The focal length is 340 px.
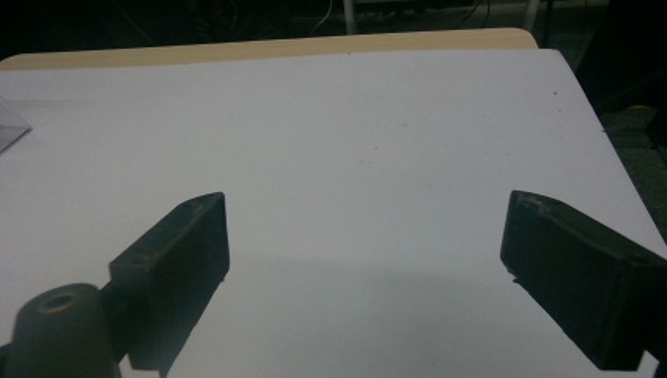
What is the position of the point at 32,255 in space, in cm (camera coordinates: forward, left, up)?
(23.9, 21.1, -4.7)

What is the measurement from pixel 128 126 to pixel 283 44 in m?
0.206

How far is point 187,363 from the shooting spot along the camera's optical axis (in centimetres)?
17.3

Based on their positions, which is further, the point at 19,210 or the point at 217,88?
the point at 217,88

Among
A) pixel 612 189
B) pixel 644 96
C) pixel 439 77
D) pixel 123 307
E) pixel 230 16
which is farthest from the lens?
pixel 230 16

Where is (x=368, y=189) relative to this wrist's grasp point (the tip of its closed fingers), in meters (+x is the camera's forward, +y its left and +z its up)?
(0.126, -0.016, 0.006)

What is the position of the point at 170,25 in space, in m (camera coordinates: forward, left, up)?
(1.413, 0.675, 0.676)

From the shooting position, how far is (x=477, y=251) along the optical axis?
0.641ft

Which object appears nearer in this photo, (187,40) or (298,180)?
(298,180)

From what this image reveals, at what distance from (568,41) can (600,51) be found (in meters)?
0.626

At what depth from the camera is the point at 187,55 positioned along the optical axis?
447 millimetres

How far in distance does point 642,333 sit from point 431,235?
0.144 metres

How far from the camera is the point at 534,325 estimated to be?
16.4 cm

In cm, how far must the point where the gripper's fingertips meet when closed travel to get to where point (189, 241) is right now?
5.6

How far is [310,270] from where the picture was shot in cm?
20.1

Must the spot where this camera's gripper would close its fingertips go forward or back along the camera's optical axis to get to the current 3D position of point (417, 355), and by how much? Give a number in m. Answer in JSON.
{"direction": "forward", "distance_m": 0.050}

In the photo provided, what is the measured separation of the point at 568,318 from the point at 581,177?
0.189 meters

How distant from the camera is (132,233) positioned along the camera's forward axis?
0.240 meters

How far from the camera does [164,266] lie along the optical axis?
66 mm

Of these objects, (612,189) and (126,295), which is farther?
(612,189)

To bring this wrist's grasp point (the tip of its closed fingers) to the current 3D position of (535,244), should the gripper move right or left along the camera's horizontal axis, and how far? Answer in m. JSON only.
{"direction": "right", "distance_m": 0.040}

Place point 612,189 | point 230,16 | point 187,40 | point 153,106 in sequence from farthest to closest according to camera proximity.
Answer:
point 230,16, point 187,40, point 153,106, point 612,189

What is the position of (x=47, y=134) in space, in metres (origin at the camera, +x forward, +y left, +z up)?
(0.357, 0.300, 0.057)

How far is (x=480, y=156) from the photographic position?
0.807ft

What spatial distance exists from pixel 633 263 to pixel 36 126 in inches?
19.63

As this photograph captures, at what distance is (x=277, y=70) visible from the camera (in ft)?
1.247

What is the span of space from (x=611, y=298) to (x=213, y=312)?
0.594 ft
